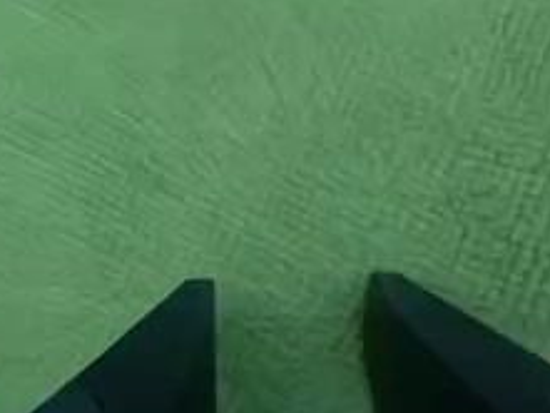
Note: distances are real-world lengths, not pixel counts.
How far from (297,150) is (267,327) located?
0.026 meters

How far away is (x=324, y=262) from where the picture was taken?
114 mm

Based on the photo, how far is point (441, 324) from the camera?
90 millimetres

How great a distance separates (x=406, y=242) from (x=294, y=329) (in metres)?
0.020

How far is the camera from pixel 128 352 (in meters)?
0.081

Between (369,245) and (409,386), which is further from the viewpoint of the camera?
(369,245)

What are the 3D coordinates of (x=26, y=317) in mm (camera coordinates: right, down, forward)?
(-37, 17, 119)

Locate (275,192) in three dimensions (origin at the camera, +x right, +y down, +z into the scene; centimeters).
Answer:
(0.0, -0.2, 11.8)

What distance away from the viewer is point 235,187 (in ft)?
0.389

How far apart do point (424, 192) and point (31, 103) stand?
0.063 metres

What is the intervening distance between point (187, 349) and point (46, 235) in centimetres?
4.8

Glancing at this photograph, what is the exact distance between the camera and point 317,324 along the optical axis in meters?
0.113

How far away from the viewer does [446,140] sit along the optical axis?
11.6 centimetres

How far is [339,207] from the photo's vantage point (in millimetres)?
116

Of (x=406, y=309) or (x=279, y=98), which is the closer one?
(x=406, y=309)

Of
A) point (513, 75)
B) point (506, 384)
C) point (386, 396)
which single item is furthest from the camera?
point (513, 75)

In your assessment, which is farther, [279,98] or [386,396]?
[279,98]

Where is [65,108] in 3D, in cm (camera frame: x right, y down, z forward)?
(-3.3, -1.6, 12.5)

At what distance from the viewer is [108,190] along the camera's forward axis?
0.121 m

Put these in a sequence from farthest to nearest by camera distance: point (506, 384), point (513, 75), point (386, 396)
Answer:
1. point (513, 75)
2. point (386, 396)
3. point (506, 384)

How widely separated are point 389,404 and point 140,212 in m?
0.046

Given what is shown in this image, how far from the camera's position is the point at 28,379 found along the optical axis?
0.116 m
